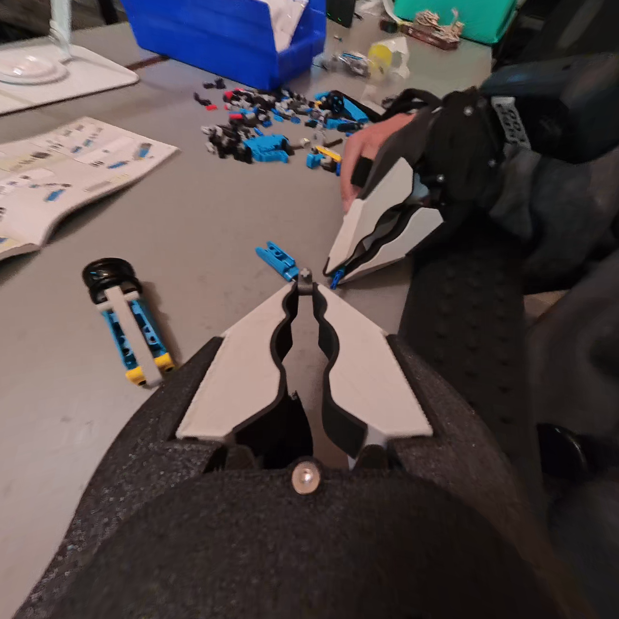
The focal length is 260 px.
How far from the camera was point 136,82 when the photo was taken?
1.285 feet

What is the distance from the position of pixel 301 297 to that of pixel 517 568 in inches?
7.56

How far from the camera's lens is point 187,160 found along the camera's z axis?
30.3cm

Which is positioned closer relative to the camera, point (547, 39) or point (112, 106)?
point (112, 106)

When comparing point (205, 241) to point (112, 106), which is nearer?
point (205, 241)

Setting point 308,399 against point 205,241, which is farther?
point 205,241

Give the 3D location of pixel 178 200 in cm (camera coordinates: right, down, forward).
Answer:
(-13.4, -11.2, 26.6)

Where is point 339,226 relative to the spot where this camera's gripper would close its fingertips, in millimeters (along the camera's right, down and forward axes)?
(32, -75, 127)

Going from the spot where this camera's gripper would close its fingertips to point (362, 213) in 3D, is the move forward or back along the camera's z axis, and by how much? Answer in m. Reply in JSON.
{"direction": "forward", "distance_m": 0.047}

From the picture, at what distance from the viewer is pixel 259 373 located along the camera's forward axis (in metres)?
0.079

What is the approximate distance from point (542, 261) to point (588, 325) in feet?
0.355

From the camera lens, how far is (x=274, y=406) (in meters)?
0.070

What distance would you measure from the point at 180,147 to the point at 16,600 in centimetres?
38.3

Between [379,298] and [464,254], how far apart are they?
10.0 cm

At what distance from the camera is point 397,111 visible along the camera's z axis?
10.00 inches

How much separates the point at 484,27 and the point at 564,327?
1295mm

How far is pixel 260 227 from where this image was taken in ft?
0.857

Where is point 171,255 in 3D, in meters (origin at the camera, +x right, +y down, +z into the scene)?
(-0.120, -0.047, 0.225)

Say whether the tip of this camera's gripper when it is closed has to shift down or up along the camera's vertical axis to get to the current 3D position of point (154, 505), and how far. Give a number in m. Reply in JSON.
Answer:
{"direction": "down", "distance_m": 0.050}

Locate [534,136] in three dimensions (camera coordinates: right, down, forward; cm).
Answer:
(13.3, -10.3, 15.4)

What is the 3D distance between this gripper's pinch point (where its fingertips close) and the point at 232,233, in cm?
13.6

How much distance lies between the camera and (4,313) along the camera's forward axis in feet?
0.583

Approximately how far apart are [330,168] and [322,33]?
37.8 cm

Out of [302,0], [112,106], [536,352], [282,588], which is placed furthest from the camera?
[302,0]

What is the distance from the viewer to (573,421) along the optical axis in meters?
0.193

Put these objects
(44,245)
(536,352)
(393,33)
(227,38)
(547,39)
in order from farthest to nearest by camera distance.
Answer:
(547,39) > (393,33) > (227,38) > (536,352) > (44,245)

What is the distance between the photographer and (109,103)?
347 millimetres
